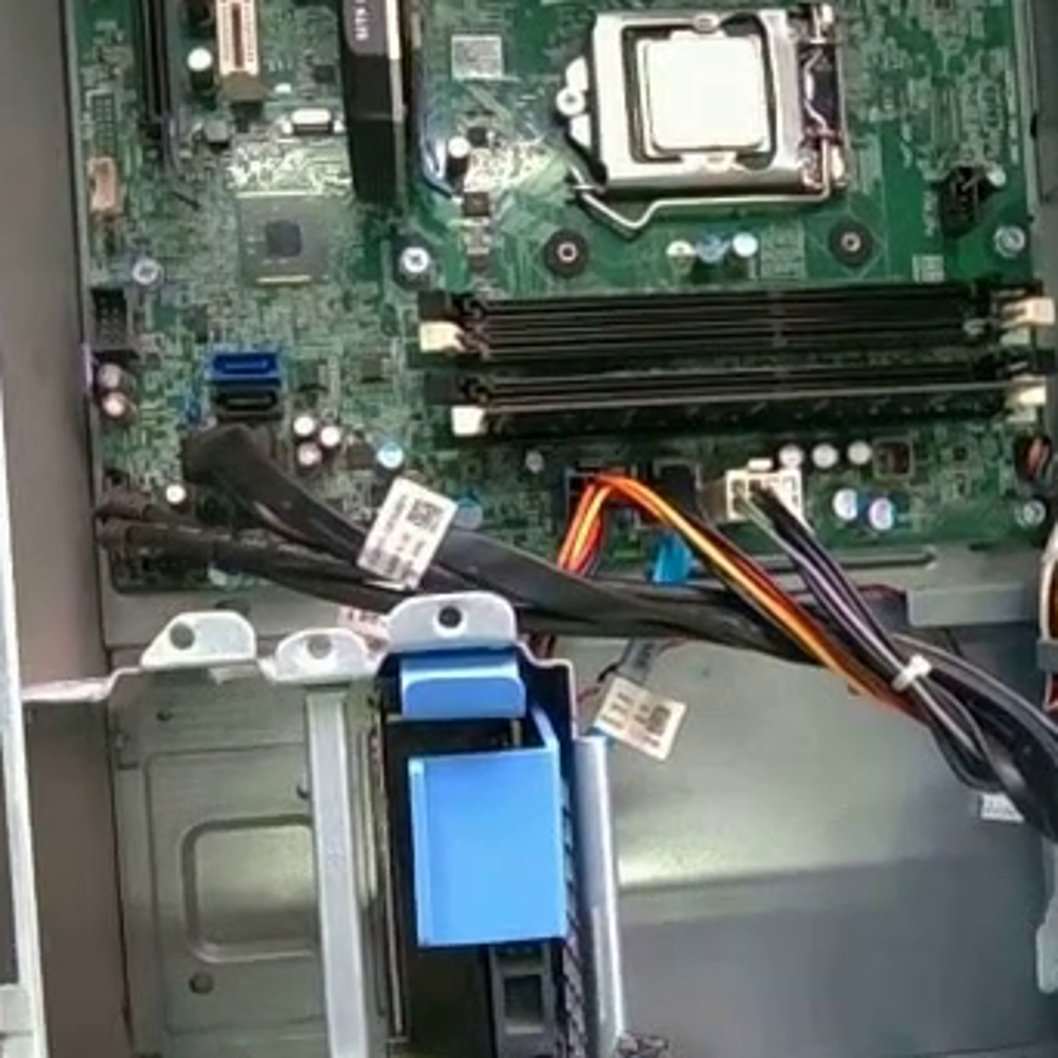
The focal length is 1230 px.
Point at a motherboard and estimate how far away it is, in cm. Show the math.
Position in the image: (496, 193)
Endpoints: (85, 219), (1028, 219)
Size in pixels = 1028 - 85 = 943 px
Actual size ~ 24.3 cm
Depth = focal length * actual size / size in pixels = 1230 * 24.3 / 943 = 31.7 cm
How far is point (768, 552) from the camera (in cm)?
30.9
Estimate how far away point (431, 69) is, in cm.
30.8
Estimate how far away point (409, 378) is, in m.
0.306
